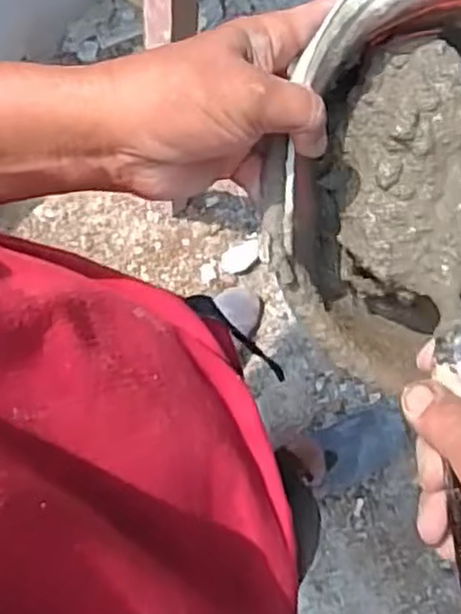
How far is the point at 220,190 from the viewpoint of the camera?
4.939 feet

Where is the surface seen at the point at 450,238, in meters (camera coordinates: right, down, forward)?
(0.117, -0.036, 0.367)

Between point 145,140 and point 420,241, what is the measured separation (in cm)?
15.4

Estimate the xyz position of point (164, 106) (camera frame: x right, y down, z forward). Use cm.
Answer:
(-2.7, -8.5, 30.0)

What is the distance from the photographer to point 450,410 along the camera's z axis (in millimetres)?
315

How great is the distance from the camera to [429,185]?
0.36 metres

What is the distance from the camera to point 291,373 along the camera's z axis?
141.6cm

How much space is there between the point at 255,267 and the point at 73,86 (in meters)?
1.18

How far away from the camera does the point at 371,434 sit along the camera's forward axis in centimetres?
134.2

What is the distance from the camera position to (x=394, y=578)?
1.37 metres

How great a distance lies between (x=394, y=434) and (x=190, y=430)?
104.7cm

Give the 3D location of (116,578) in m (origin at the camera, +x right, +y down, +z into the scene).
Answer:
(-0.036, 0.090, 0.274)

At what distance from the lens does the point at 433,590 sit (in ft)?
4.49

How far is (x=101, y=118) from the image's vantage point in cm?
30.9

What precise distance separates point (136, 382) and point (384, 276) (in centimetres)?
13.5

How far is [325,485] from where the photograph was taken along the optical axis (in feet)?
4.42
